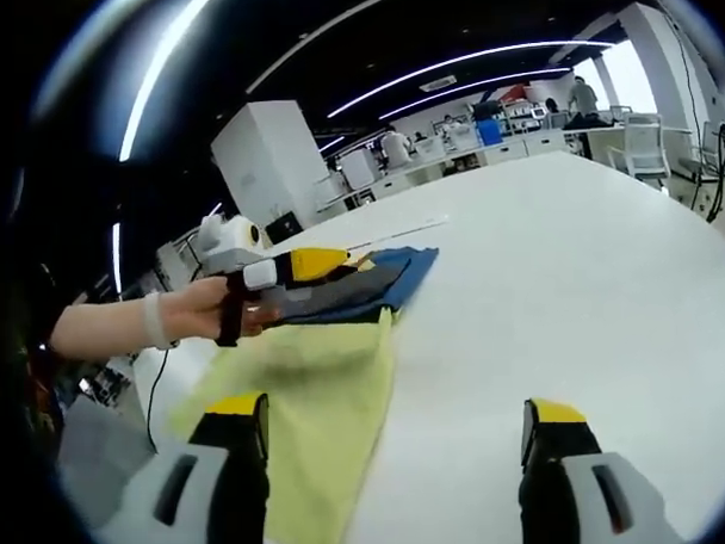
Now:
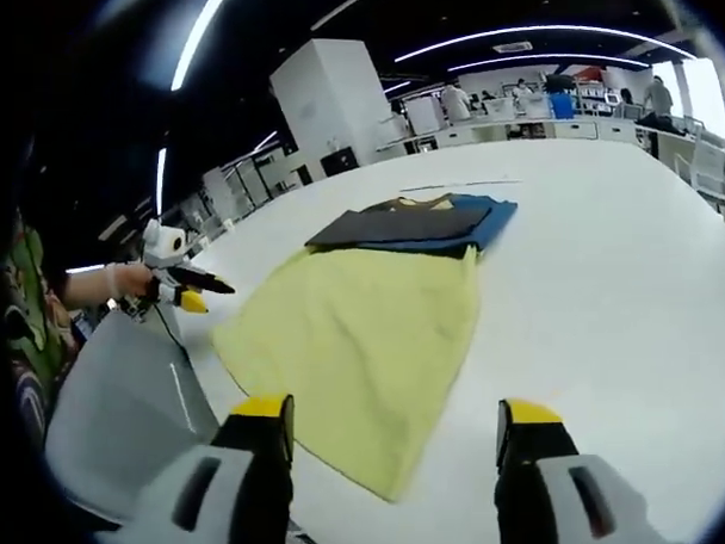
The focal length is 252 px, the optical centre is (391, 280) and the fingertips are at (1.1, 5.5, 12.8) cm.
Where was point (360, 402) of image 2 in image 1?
[291, 481]
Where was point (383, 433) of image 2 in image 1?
[312, 510]
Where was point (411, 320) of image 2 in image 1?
[330, 395]
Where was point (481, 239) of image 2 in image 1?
[395, 298]
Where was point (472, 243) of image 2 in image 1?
[386, 306]
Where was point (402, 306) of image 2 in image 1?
[321, 381]
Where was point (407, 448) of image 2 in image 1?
[334, 524]
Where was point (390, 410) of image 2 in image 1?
[316, 489]
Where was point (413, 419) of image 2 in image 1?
[336, 496]
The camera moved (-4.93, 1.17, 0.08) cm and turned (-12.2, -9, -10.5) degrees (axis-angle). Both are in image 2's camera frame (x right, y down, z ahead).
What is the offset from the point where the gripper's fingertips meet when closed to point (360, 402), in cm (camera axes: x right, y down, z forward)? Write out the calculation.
Match in image 1: (291, 481)
Lens distortion: too large to triangulate
Depth by eye ≈ 16.3 cm
Right of the camera ≈ -2.2 cm
Down from the camera ≈ 8.6 cm
From the fingertips = (right, down, depth) − fingertips = (-2.2, 8.6, 16.3) − (1.1, 5.5, 12.8) = (-3.3, 3.1, 3.5) cm
Would the fingertips close on that exact spot? no
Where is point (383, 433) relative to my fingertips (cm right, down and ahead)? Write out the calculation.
Match in image 1: (312, 510)
Lens distortion: too large to triangulate
Depth by eye ≈ 13.8 cm
Right of the camera ≈ -0.5 cm
Down from the camera ≈ 9.6 cm
From the fingertips = (right, down, depth) − fingertips = (-0.5, 9.6, 13.8) − (1.1, 5.5, 12.8) = (-1.6, 4.1, 1.0) cm
Would the fingertips close on that exact spot? no
